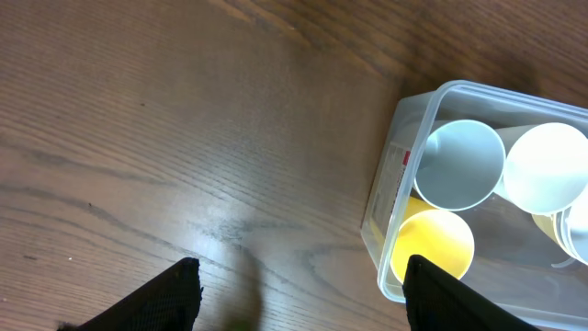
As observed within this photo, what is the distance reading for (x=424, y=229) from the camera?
0.285 metres

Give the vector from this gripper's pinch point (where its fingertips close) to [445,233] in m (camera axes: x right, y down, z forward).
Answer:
(0.138, 0.029, 0.181)

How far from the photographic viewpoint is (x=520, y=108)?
0.794 feet

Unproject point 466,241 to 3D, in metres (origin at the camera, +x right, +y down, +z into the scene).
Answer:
(0.153, 0.068, 0.268)

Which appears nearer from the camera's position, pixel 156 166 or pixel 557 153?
pixel 557 153

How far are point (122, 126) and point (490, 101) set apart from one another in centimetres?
33.9

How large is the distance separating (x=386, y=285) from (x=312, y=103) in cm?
18.7

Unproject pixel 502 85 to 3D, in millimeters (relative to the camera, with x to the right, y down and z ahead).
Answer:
(223, -88, 321)

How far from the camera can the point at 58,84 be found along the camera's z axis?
28.4cm

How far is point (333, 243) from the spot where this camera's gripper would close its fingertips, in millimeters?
257

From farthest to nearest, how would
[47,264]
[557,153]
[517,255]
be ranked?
[517,255]
[47,264]
[557,153]

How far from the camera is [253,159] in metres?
0.316

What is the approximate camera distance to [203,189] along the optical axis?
1.041 feet

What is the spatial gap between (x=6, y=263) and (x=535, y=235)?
0.604 m

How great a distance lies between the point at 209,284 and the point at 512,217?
365 mm

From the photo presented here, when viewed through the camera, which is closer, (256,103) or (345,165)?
(256,103)

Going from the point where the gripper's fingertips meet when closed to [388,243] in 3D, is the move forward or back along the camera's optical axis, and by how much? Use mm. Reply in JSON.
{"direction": "forward", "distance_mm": 158}

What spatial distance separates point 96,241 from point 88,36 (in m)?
0.208

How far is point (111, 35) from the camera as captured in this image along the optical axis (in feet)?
0.917

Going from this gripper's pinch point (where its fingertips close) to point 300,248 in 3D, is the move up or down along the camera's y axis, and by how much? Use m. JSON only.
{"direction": "down", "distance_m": 0.061}

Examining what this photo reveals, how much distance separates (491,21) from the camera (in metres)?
0.306

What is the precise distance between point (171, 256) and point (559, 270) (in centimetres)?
47.9

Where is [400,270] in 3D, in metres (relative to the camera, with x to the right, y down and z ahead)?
(0.093, 0.094, 0.268)

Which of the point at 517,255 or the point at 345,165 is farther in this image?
the point at 517,255

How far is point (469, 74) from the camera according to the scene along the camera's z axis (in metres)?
0.316

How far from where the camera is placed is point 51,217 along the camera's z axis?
31.0 centimetres

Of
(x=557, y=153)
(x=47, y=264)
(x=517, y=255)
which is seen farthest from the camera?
(x=517, y=255)
